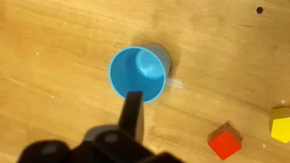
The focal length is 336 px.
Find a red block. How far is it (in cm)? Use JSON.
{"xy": [225, 144], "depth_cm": 49.6}
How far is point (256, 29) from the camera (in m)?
0.47
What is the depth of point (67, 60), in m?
0.55
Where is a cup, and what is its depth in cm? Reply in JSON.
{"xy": [134, 71], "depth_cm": 50.3}
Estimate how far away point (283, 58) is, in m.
0.47
